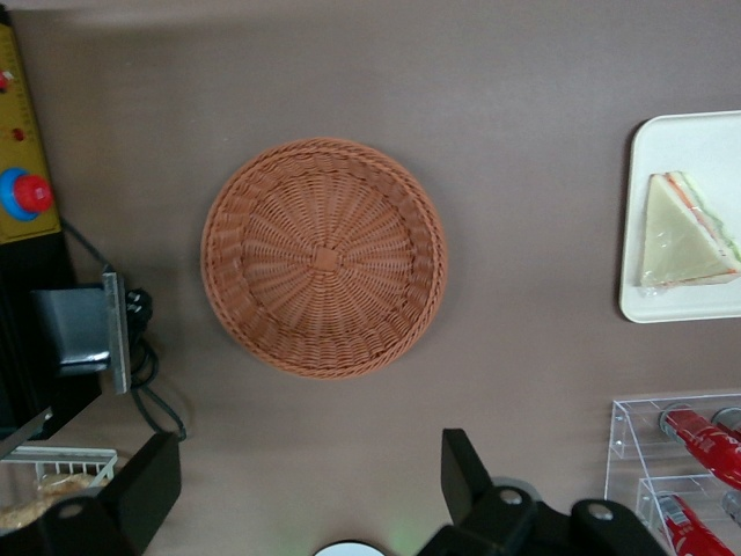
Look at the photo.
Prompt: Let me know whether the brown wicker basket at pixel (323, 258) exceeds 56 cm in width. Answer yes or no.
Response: no

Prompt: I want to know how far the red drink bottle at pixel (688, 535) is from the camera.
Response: roughly 59.9 cm

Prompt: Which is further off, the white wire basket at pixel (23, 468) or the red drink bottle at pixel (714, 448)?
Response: the white wire basket

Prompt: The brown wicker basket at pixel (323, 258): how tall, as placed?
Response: roughly 5.1 cm

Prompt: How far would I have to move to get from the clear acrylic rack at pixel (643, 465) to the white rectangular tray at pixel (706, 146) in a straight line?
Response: roughly 45.3 cm

